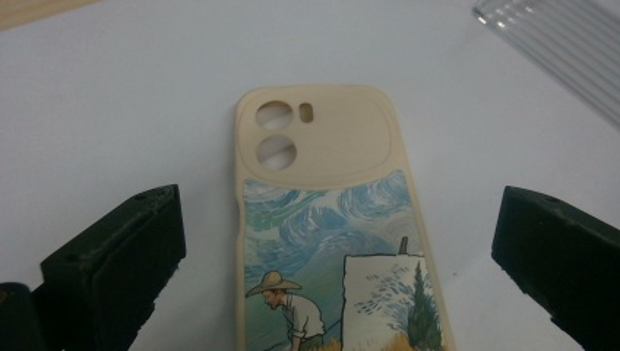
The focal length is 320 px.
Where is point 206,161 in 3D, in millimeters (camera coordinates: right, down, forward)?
(-51, -7, 156)

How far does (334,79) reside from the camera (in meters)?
0.184

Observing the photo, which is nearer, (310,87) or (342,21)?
(310,87)

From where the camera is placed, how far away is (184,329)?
0.124 metres

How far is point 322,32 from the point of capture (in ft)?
0.656

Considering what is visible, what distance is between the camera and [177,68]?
0.590 ft

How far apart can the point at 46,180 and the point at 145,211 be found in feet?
0.370

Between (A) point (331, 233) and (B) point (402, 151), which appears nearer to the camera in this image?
(A) point (331, 233)

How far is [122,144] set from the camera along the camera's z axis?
15.7 centimetres

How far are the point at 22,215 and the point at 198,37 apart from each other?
12.8cm

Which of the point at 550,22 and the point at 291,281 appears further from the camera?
the point at 550,22

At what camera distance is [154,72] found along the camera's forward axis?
0.177 m

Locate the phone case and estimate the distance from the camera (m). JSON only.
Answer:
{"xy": [332, 220], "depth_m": 0.135}

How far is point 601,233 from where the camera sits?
62 mm

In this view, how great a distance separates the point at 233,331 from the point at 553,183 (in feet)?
0.567

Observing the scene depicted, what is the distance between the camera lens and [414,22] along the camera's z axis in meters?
0.210

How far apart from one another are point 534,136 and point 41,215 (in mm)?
251

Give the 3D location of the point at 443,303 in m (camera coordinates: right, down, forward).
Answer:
(0.054, 0.052, 0.128)
